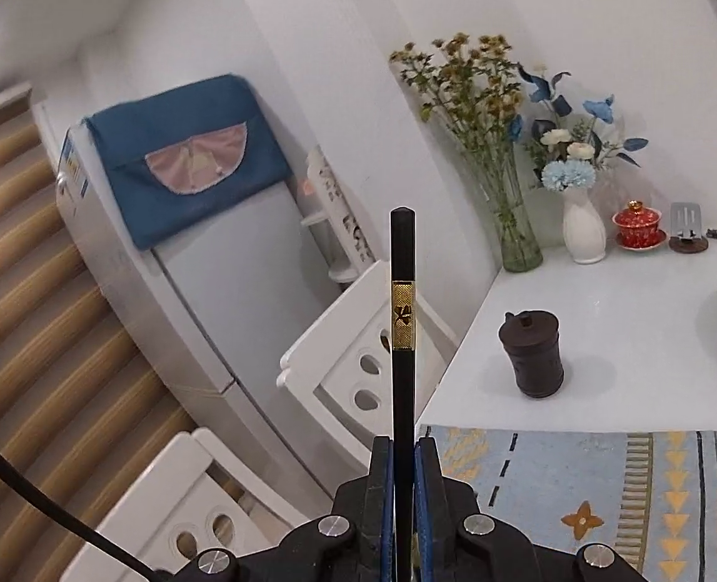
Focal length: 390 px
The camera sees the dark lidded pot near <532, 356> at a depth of 43.0 cm.
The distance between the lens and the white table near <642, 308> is 50.5 cm.
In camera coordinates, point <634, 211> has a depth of 63.6 cm.
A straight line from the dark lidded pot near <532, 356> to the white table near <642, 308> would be 26.8 cm long.
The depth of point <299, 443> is 105.3 cm.
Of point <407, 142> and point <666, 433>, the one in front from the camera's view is point <666, 433>.
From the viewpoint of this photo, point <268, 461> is 101.4 cm away.
